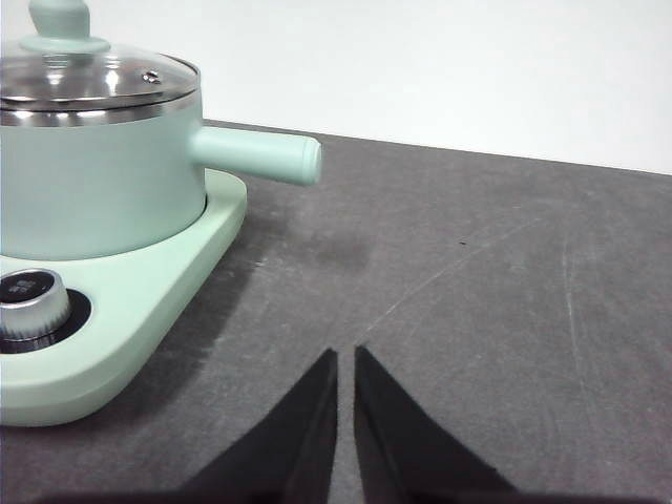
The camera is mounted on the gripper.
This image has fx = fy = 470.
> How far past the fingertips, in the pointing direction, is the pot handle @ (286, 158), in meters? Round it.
0.19 m
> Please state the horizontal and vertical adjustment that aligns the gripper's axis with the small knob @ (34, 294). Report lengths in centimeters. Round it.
15 cm left, then 3 cm down
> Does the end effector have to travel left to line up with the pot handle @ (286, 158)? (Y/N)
Y
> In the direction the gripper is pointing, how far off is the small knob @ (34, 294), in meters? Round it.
0.10 m
